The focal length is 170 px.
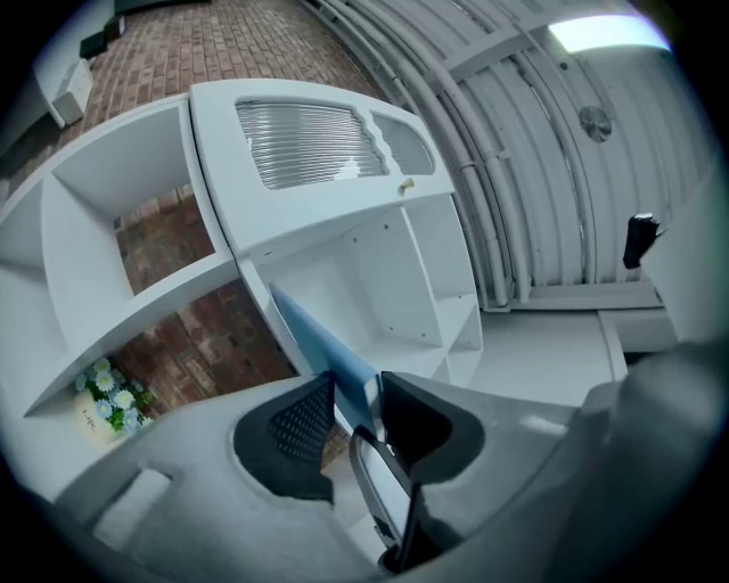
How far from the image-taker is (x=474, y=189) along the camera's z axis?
2.786 feet

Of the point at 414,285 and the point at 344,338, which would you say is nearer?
the point at 414,285

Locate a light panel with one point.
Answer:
(604, 32)

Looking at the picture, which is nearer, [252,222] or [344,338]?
[252,222]

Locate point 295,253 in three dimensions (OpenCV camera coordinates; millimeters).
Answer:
(-173, -93, 440)

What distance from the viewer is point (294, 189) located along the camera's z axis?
0.193 m

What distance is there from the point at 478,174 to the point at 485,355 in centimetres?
121.8

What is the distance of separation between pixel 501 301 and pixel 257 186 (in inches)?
56.00

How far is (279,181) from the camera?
0.610 feet

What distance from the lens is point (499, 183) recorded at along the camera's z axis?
73.6 cm

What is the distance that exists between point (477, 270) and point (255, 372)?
4.507 feet

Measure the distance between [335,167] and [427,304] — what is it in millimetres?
356

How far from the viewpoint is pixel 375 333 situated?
59.3 centimetres

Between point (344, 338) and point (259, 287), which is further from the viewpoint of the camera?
point (344, 338)

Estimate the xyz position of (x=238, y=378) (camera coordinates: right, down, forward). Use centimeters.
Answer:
(-33.8, 25.3, 38.7)

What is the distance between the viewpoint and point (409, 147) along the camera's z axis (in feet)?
1.252

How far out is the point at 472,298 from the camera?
59.5 centimetres

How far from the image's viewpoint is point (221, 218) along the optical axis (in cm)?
14.9
